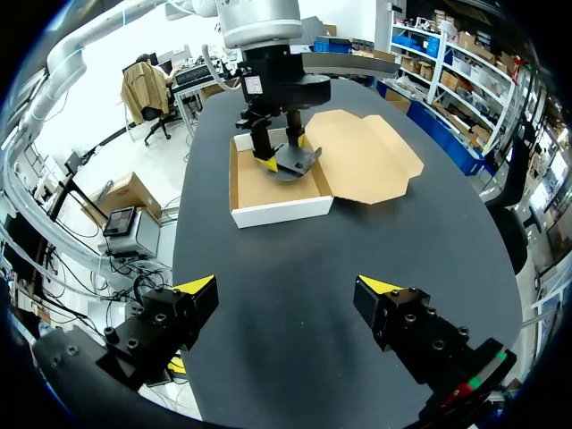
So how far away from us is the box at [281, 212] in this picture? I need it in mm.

I'd estimate 265 mm.

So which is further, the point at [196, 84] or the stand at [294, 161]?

The point at [196, 84] lies farther out.

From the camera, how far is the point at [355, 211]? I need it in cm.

28.8 cm, roughly.

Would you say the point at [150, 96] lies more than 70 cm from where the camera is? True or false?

true

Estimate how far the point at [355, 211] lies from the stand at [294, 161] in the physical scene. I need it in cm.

That's roughly 12.8 cm.

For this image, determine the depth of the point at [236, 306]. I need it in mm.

That's 214 mm.

